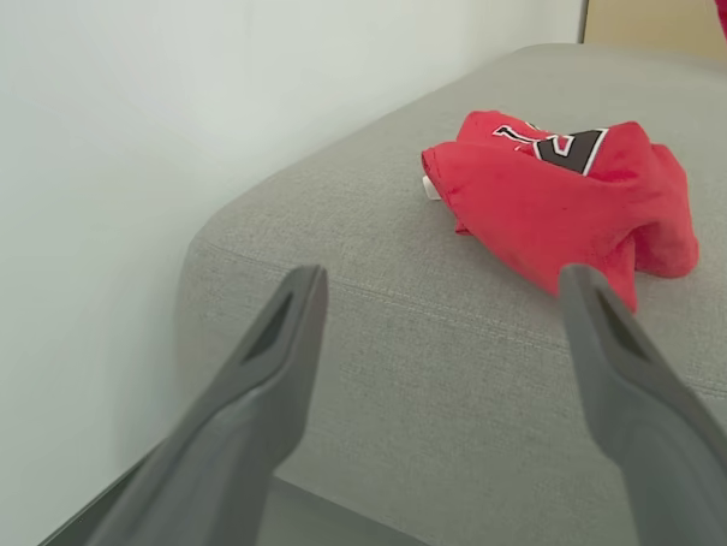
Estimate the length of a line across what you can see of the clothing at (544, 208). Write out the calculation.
Real span ≈ 16.9 cm
Endpoints: (442, 200), (690, 221)
Span in pixels = √((690 - 442)² + (221 - 200)²) = 249 px
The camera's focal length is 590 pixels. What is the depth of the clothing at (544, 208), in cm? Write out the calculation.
Depth = focal length × real span / span in pixels = 590 × 16.9 / 249 = 40.0 cm
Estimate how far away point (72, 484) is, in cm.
56.6
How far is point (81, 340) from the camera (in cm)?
53.6
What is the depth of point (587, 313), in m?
0.10
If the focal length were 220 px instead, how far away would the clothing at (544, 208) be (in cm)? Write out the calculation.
Depth = focal length × real span / span in pixels = 220 × 16.9 / 249 = 14.9 cm
